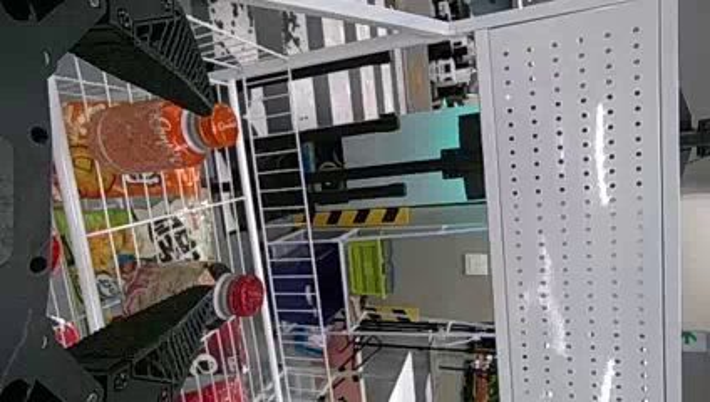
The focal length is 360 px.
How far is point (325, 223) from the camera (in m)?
2.307
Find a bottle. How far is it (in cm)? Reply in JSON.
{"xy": [149, 138], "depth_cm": 29.9}
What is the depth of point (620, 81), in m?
0.381
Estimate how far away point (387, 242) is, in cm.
207.5
